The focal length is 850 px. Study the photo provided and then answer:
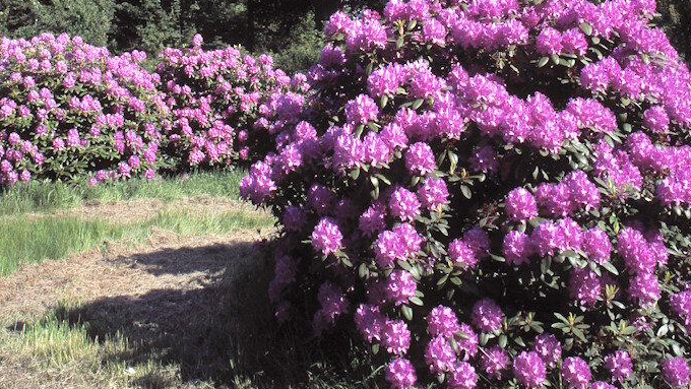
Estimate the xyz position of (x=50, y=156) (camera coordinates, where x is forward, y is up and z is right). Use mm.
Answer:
(8891, 384, -2999)

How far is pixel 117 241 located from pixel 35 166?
237 centimetres

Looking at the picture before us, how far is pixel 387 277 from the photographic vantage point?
136 inches

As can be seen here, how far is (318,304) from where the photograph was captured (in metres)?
4.39

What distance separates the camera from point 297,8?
2169 centimetres

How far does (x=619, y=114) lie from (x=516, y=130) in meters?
0.78

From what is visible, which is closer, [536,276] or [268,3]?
[536,276]

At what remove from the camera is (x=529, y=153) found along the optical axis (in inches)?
141

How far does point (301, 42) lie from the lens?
25.9m

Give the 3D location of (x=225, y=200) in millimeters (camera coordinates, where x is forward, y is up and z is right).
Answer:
(8833, -63, -1231)

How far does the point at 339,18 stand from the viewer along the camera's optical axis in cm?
420

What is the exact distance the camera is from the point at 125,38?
25550 mm

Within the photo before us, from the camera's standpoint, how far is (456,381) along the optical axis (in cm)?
349

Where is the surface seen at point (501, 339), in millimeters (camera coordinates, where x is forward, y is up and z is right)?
(3522, -612, 658)

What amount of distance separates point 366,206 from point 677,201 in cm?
135

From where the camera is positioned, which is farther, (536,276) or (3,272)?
(3,272)

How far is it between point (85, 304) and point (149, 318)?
0.48 m

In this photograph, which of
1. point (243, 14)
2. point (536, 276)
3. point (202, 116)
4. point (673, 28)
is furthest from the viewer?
point (243, 14)

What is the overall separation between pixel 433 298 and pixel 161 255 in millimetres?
3384

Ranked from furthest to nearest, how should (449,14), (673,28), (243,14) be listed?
(243,14) > (673,28) > (449,14)

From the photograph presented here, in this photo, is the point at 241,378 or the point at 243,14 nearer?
the point at 241,378

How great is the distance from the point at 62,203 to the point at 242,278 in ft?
12.6

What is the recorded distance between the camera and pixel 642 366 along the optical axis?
11.9ft
